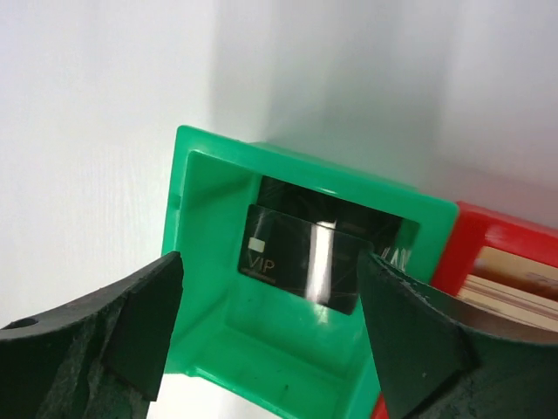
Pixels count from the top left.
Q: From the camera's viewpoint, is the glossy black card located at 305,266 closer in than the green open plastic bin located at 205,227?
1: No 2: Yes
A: 1
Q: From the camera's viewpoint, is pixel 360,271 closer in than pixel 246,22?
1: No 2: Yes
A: 2
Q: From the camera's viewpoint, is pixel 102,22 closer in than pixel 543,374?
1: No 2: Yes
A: 1
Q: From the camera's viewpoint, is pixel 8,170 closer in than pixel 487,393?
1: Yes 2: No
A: 2
